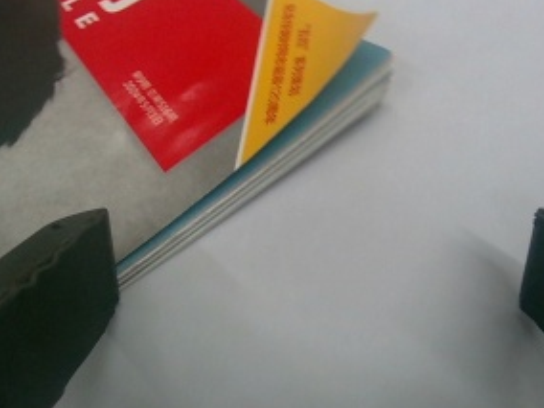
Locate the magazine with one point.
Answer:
[163,112]

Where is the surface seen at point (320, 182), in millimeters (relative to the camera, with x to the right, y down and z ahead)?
(13, -6, 111)

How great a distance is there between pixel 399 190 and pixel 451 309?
3.2cm

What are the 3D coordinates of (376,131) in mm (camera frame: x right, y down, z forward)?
(30, -21, 117)

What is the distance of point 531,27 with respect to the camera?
0.13m

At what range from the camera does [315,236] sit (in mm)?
105

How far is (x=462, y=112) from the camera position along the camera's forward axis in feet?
0.39

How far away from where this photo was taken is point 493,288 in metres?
0.10

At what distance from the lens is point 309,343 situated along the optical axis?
9.5cm

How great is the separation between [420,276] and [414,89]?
57mm

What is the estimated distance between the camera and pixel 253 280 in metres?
0.10

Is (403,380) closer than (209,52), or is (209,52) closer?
(403,380)

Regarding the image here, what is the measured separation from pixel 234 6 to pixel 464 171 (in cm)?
8.9

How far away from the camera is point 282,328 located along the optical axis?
0.317 ft

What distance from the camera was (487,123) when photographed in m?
0.12

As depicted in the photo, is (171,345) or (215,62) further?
(215,62)
